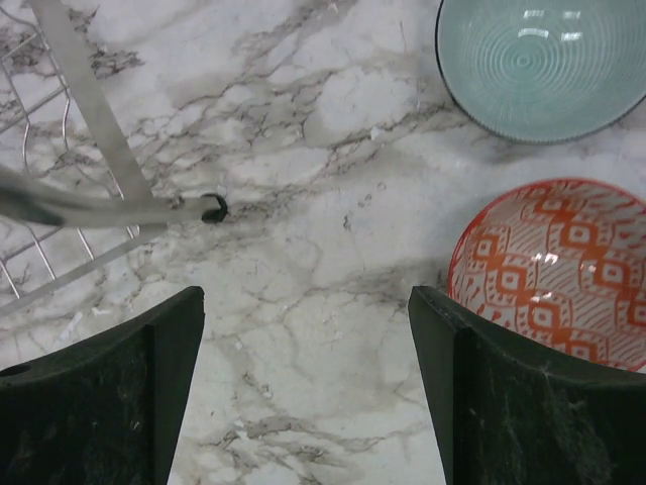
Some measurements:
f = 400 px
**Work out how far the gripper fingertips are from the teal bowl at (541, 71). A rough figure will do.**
20 centimeters

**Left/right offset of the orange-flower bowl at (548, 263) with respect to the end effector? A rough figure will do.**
15 centimeters to the right

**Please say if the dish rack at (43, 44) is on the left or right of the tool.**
Left

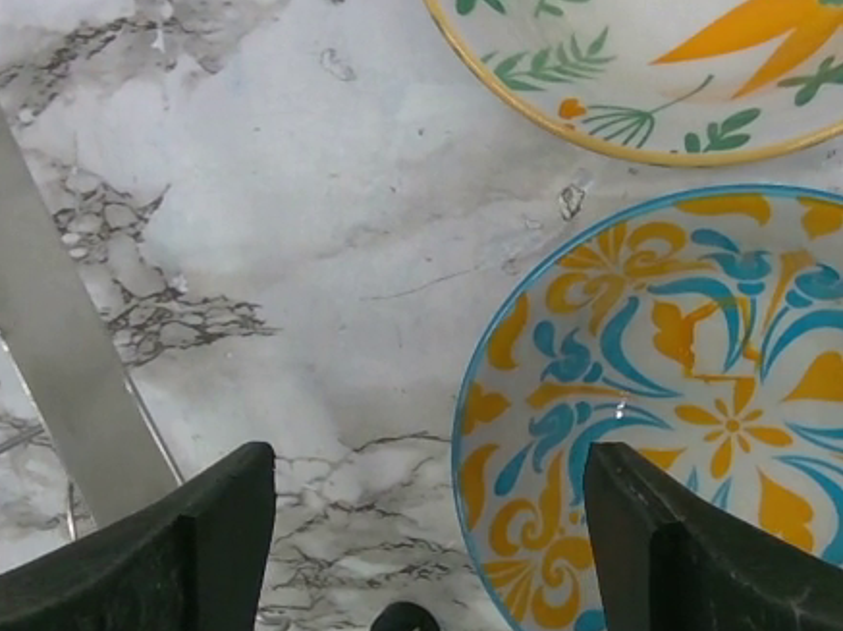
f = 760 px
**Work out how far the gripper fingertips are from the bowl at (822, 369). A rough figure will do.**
10 centimeters

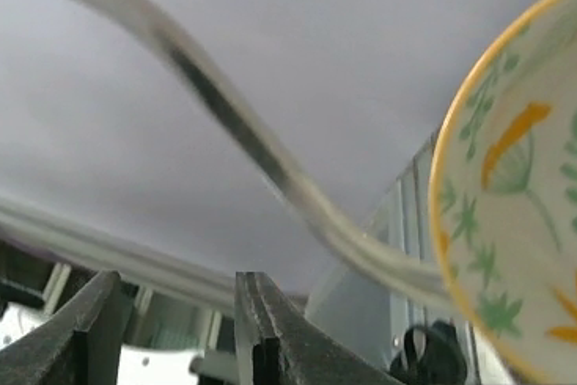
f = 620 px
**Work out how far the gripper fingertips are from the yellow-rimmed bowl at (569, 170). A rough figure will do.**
13 centimeters

